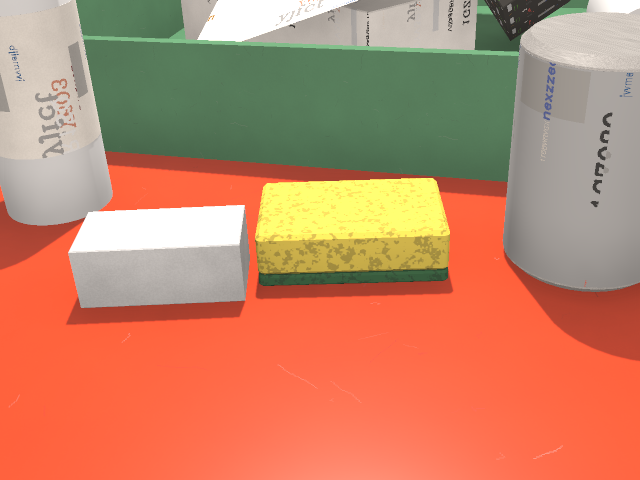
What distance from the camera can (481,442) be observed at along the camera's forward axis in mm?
284

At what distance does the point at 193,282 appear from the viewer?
0.361 m

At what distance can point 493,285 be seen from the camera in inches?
14.55

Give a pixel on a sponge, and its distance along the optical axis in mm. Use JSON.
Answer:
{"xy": [352, 232], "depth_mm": 363}

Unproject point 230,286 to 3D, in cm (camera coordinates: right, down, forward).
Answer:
(-4.1, 2.1, 36.2)

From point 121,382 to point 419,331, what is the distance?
0.415 feet

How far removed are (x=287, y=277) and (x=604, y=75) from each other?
0.538 feet

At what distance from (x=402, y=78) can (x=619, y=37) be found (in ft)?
0.467

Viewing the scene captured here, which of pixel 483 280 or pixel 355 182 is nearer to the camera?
pixel 483 280

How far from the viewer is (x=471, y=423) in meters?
0.292

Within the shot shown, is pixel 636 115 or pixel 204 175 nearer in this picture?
pixel 636 115

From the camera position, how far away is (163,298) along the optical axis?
14.36 inches

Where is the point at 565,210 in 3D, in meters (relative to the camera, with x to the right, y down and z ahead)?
(0.106, -0.013, 0.342)

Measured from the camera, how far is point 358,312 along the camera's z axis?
1.166ft

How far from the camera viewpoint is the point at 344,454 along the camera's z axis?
0.281 meters

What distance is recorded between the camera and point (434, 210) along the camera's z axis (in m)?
0.378

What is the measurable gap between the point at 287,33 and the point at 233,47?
12.5cm

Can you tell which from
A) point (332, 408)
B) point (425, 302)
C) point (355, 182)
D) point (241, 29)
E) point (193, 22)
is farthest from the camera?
point (193, 22)
